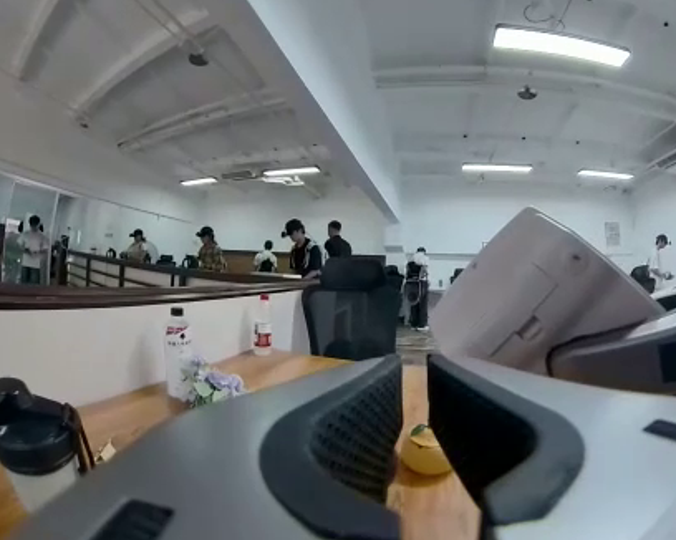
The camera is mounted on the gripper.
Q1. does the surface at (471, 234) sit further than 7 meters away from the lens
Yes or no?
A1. no

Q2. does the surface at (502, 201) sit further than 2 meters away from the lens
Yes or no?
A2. yes

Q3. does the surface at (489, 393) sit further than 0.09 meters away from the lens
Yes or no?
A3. no

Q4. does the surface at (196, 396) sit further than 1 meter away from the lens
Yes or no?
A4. no

